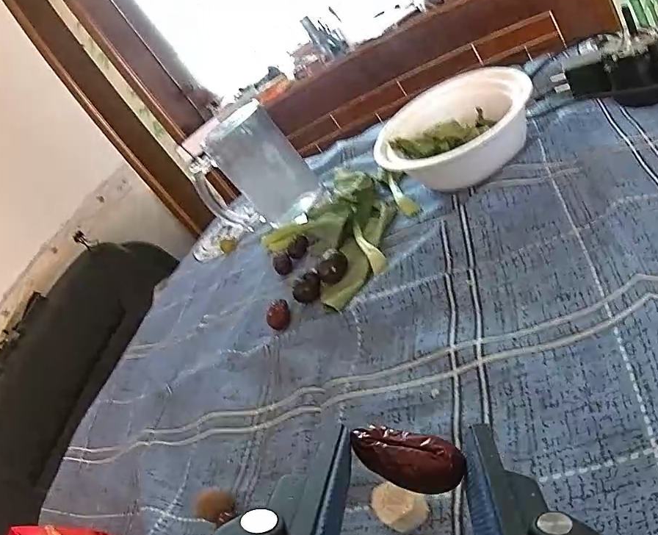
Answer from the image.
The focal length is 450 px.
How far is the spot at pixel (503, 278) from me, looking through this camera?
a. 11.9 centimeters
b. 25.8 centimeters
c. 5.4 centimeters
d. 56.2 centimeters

b

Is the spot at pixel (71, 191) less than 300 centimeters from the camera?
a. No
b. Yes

b

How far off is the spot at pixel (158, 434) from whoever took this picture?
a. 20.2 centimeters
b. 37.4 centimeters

b

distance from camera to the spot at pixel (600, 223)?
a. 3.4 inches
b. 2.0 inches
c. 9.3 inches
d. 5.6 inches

c

